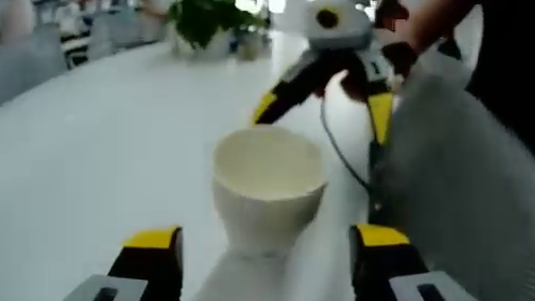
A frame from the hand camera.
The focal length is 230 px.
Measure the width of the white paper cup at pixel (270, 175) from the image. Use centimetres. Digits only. 6.2
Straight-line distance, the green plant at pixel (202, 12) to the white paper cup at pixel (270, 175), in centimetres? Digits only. 72.6
